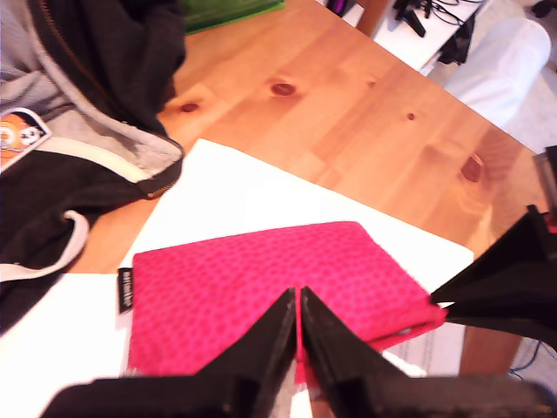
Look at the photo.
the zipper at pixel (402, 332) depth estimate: 25 cm
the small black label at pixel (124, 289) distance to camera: 30 cm
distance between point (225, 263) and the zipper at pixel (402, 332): 13 cm
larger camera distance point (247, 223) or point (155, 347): point (247, 223)
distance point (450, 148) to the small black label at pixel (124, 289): 37 cm
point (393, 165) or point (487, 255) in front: point (487, 255)
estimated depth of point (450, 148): 46 cm
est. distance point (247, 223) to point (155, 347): 14 cm
